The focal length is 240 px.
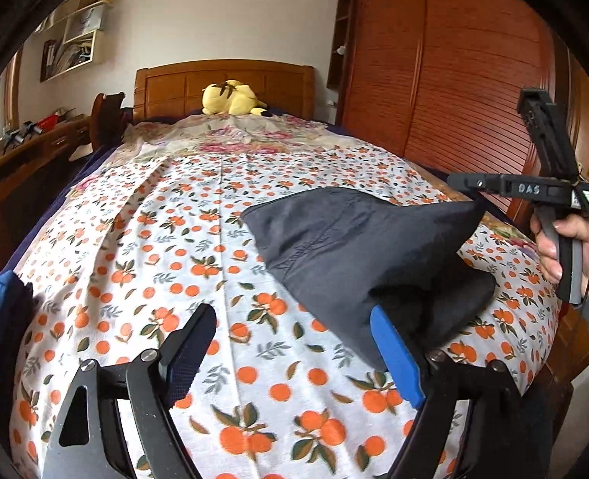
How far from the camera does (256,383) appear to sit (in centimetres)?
18.9

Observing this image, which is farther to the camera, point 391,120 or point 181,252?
point 391,120

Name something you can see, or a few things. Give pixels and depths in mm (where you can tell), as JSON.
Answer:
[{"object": "orange-print bedsheet", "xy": [184, 239], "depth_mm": 371}, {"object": "wooden headboard", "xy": [222, 82]}, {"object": "dark grey garment", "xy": [337, 251]}, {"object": "yellow plush toy", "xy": [232, 99], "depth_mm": 1327}, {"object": "slatted wardrobe", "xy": [452, 86], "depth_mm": 697}]

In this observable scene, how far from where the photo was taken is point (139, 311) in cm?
24.1

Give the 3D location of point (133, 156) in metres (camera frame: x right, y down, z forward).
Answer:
(-0.676, -0.357, 0.781)

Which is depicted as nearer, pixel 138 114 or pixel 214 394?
pixel 214 394

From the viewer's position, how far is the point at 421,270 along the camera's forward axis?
22.1 cm

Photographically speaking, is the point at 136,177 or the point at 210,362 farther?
the point at 136,177

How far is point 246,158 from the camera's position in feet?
2.533

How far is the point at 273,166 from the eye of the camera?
738mm

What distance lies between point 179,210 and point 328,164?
0.536 metres

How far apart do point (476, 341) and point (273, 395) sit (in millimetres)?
264

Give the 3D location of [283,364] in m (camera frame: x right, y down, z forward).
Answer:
(-0.010, 0.123, 0.211)

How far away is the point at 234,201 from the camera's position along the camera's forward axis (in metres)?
0.506

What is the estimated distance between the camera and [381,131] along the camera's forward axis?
3.969ft

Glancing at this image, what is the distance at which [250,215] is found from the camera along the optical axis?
0.403 metres

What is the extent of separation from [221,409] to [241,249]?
0.805 feet

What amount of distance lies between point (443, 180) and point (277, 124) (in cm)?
99.7
